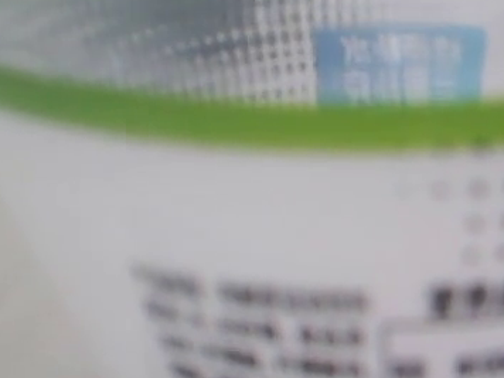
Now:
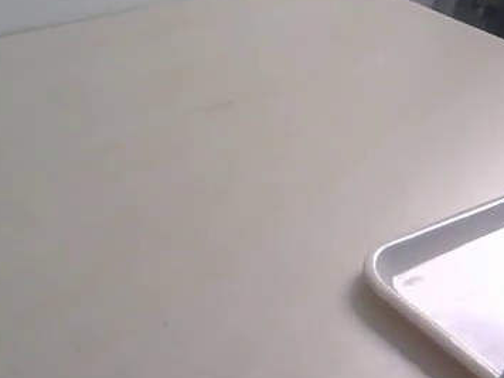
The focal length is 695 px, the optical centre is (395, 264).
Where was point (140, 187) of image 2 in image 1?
out of view
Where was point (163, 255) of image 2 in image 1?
out of view
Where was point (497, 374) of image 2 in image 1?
out of view
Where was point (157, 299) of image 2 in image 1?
out of view
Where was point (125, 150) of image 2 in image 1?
out of view
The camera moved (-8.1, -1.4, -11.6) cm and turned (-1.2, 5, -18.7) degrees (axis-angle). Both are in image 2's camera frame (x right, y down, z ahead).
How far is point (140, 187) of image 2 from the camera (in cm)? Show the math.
In image 1: out of view, so can't triangulate
Depth ≈ 36.7 cm
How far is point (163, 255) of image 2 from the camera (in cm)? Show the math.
In image 1: out of view, so can't triangulate
Depth ≈ 32.6 cm
